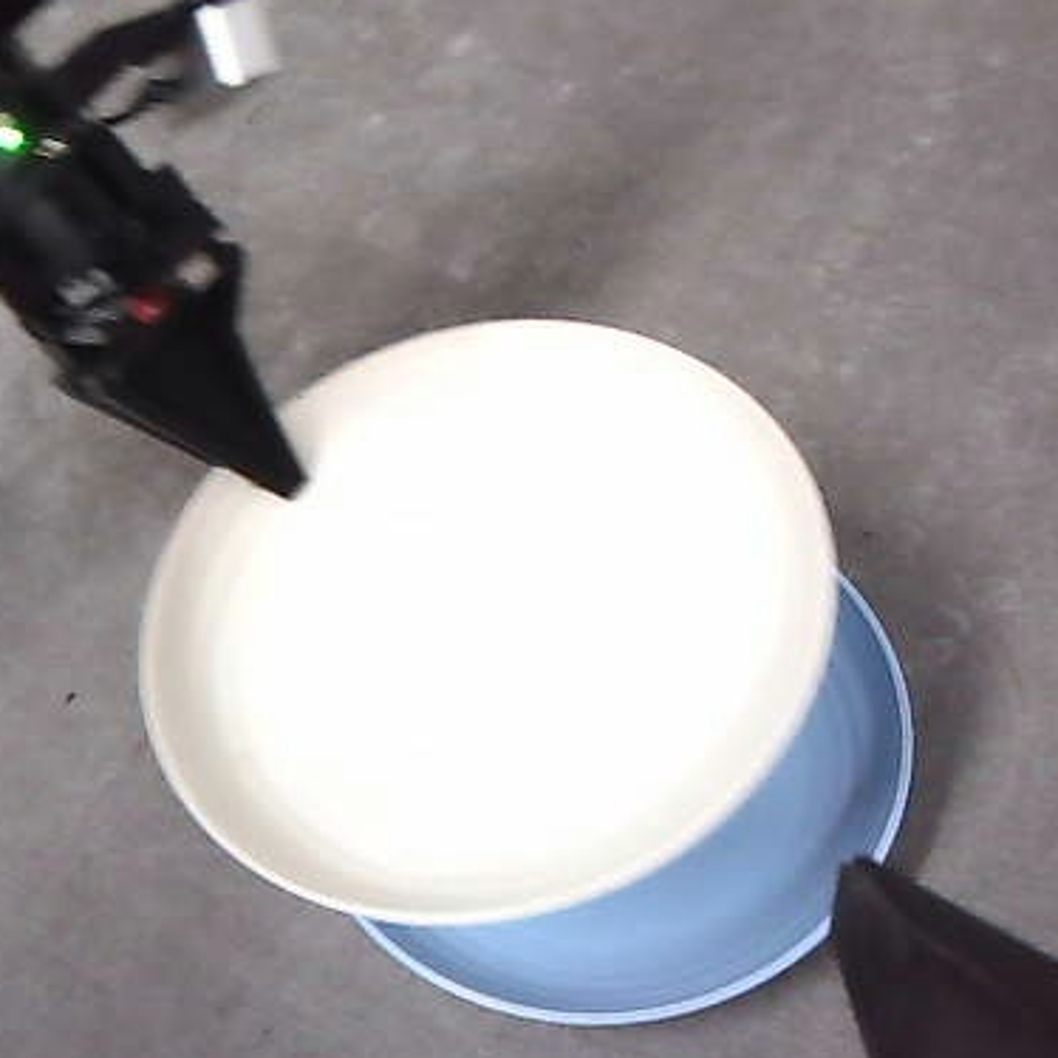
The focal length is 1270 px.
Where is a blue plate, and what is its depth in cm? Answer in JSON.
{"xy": [768, 898], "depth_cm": 39.5}
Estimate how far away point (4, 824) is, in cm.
48.8
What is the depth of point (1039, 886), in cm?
38.3
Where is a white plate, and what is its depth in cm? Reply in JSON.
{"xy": [499, 615], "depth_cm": 37.9}
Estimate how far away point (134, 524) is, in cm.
55.6
